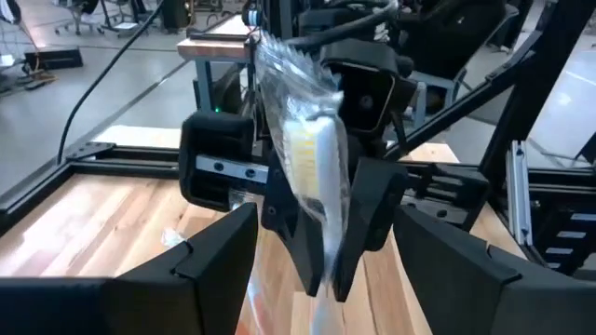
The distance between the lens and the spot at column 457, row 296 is 0.071 m.
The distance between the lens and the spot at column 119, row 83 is 3.152 m.
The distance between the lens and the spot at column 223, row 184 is 0.196 m.
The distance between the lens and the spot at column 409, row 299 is 0.356 m.
